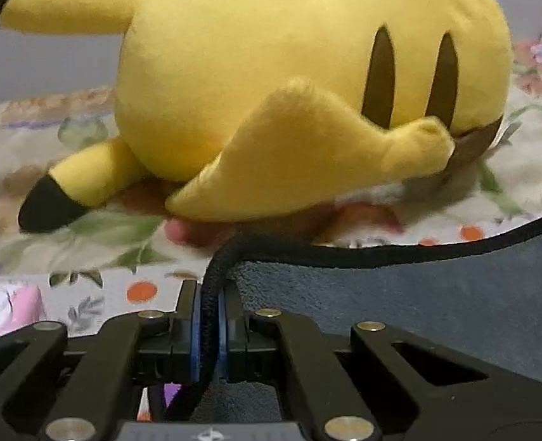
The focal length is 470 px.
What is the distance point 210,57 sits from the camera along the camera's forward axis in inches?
13.10

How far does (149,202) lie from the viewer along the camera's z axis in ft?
1.39

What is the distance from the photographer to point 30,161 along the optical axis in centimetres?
50.7

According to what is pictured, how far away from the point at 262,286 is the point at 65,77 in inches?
55.64

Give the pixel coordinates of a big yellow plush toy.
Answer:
(304,85)

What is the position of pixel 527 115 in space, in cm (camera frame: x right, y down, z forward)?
(35.5, -13.3, 56.6)

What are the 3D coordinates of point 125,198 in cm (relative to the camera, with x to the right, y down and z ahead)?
(-13.7, -2.0, 43.3)

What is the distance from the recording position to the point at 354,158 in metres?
0.32

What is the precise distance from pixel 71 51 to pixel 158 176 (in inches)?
44.15

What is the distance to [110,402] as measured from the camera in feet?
0.22

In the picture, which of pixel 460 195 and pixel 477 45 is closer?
pixel 477 45

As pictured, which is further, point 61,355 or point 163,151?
point 163,151

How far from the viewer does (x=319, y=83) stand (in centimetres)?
35.7

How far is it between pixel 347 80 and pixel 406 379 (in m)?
0.33

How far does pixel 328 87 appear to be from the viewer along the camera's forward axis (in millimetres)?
361

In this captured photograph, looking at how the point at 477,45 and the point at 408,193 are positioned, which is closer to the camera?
the point at 477,45

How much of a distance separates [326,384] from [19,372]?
5.3 cm

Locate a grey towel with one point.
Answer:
[463, 314]

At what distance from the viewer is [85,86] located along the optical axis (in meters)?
1.37
